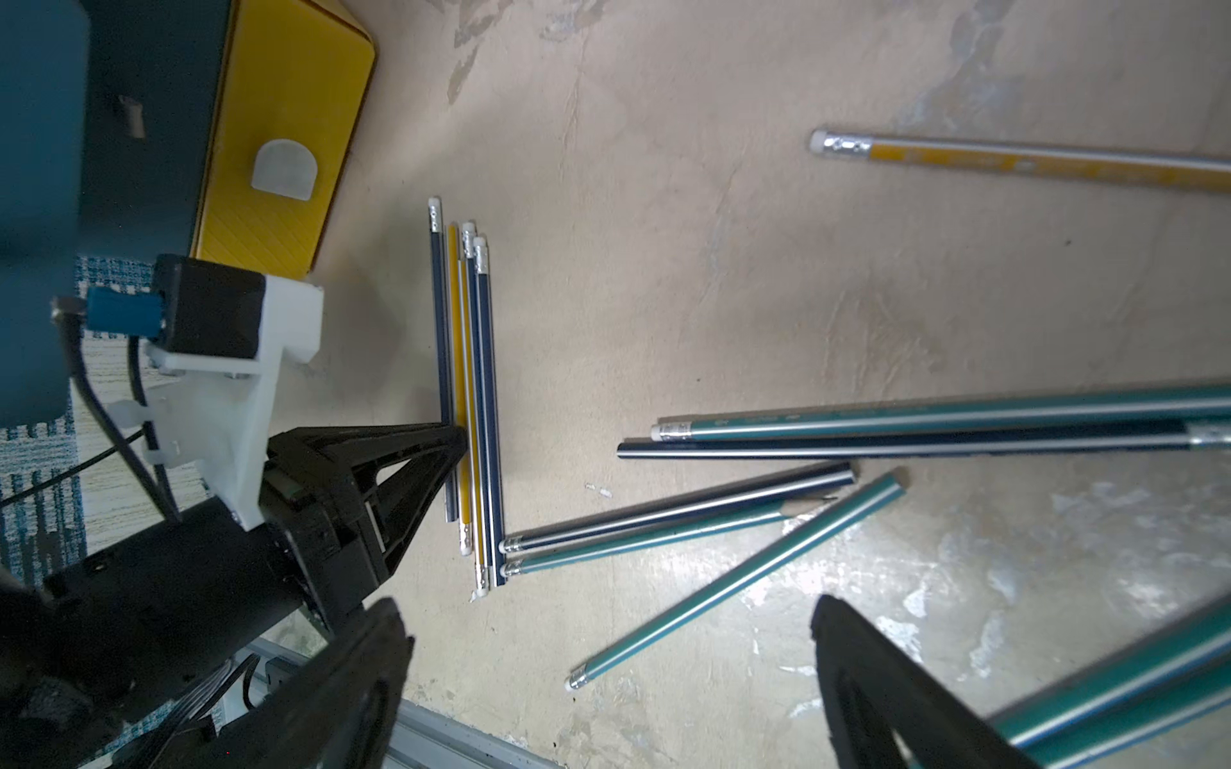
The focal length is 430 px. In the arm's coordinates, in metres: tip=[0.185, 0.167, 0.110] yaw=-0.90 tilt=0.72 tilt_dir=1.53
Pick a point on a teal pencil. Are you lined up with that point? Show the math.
Teal pencil: at (732, 578)
Spot straight below the gripper: (741, 513)
Error right in the image: about -0.005 m
Error up in the image: about -0.027 m
Image right, in the arm's axes = (cos(yaw), sin(yaw)) = (cos(-0.90), sin(-0.90)) = (0.622, -0.783)
Image up, in the arm's axes = (-sin(yaw), cos(yaw)) = (0.783, 0.622)
Move = error right * image right + error up * image up = -0.005 * (0.622, -0.783) + (-0.027) * (0.783, 0.622) = (-0.024, -0.013) m
Goal = tip + move = (0.185, 0.167) + (-0.024, -0.013) = (0.161, 0.154) m
Distance to move = sqrt((-0.024)^2 + (-0.013)^2) = 0.027 m
Lined up (within 0.02 m)? 0.027 >= 0.02, so no
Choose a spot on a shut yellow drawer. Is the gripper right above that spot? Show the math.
Shut yellow drawer: at (279, 132)
Spot straight below the gripper: (741, 513)
Error right in the image: about -0.287 m
Error up in the image: about 0.197 m
Image right, in the arm's axes = (cos(yaw), sin(yaw)) = (cos(-0.90), sin(-0.90)) = (0.622, -0.783)
Image up, in the arm's axes = (-sin(yaw), cos(yaw)) = (0.783, 0.622)
Move = error right * image right + error up * image up = -0.287 * (0.622, -0.783) + 0.197 * (0.783, 0.622) = (-0.024, 0.347) m
Goal = tip + move = (0.185, 0.167) + (-0.024, 0.347) = (0.161, 0.514) m
Distance to move = sqrt((-0.024)^2 + 0.347^2) = 0.348 m
Lined up (within 0.02 m)? 0.348 >= 0.02, so no
